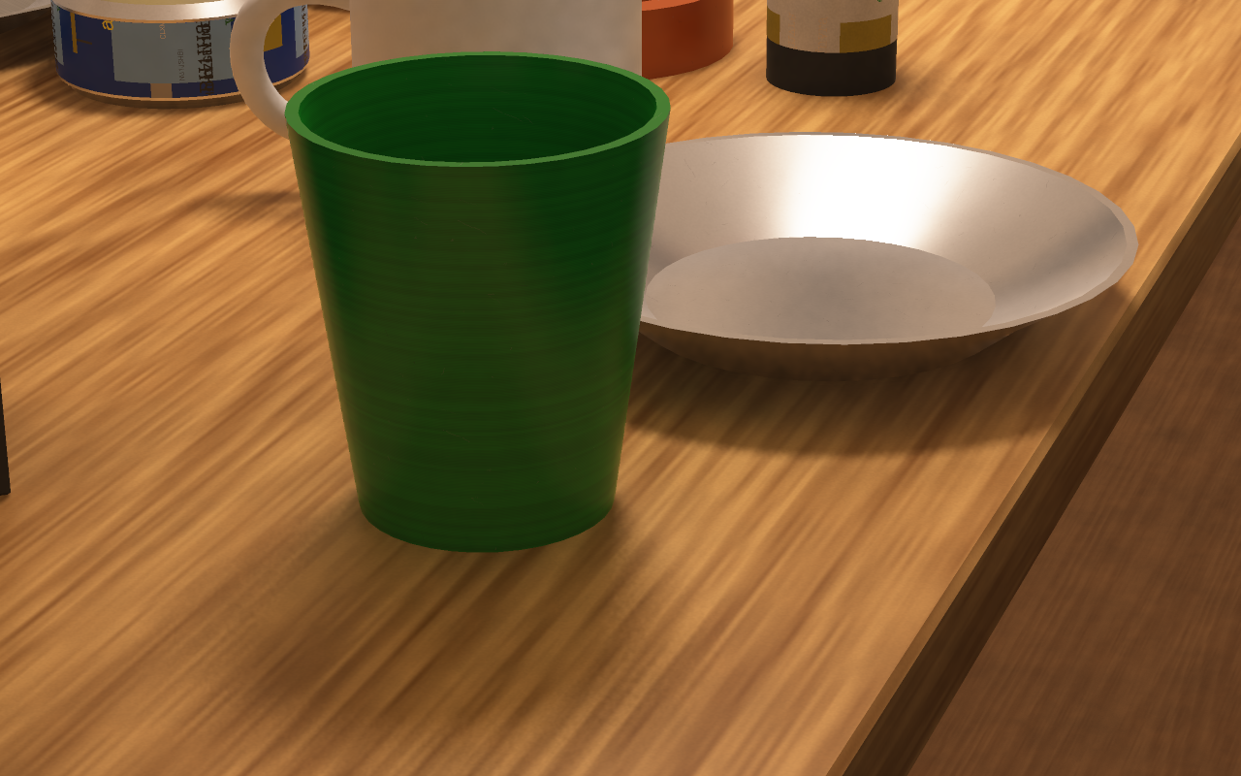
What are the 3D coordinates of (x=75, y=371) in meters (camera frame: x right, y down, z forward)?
(-0.140, -0.004, 0.755)

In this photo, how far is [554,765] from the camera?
56.9cm

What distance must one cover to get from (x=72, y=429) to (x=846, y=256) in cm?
22.6

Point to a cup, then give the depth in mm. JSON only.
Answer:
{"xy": [481, 283], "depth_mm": 622}

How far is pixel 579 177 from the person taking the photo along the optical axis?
2.022 ft

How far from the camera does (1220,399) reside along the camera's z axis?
2.618 m

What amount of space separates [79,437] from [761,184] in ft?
0.747

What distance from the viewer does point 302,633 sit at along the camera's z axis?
62.0 centimetres

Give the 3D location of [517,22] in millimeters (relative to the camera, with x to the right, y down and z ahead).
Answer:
(-29, -102, 819)

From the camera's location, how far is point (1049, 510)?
0.723m

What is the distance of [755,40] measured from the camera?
40.72 inches

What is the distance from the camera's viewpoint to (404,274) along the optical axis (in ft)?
2.046

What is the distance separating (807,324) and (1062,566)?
1.573 meters

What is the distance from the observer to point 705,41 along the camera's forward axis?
1.001 m

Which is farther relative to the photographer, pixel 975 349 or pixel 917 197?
pixel 917 197

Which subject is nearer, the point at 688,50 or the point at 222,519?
the point at 222,519

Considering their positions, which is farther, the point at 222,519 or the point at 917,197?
the point at 917,197

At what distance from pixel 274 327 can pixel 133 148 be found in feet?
0.540
